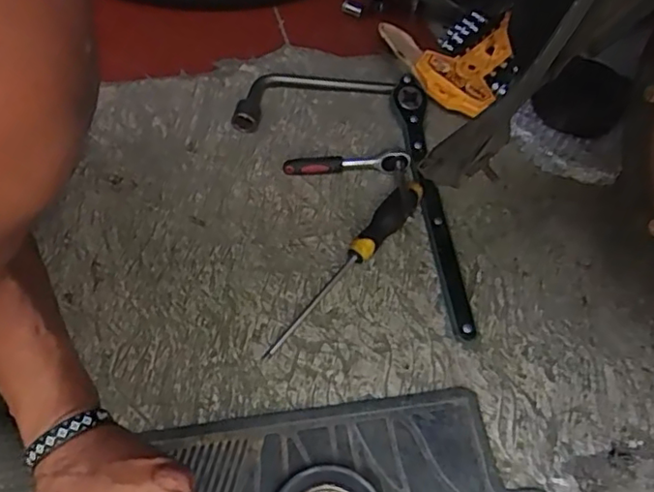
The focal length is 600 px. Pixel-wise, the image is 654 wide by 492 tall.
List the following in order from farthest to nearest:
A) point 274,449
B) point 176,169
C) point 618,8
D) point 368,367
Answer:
point 176,169
point 368,367
point 274,449
point 618,8

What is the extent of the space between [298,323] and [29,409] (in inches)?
11.16

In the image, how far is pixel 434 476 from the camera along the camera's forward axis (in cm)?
53.1

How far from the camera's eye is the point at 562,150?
0.710m

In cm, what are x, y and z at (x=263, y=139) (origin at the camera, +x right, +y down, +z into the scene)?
(-7.5, -12.5, 71.5)

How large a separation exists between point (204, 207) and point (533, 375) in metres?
0.383

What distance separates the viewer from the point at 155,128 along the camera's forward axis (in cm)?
71.1

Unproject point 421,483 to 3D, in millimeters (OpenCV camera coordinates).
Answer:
(82, 207, 527)

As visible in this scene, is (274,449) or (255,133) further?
(255,133)

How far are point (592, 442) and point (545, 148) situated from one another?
329mm

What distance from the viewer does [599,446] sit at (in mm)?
563

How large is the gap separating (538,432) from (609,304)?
0.170 m

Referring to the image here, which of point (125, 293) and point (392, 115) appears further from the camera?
point (392, 115)

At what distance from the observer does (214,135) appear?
713 millimetres

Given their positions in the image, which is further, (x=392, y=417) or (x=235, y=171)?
(x=235, y=171)

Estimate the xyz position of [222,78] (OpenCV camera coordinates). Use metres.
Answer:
(-0.132, -0.210, 0.760)

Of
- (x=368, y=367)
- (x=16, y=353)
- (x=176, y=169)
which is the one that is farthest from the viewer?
(x=176, y=169)

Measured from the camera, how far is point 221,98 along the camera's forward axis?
0.745 meters

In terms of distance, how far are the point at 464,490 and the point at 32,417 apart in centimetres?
35.9

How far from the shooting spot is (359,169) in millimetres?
696

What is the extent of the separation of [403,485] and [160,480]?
0.259 m

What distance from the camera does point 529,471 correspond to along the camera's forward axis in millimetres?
544

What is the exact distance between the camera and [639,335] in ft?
2.025
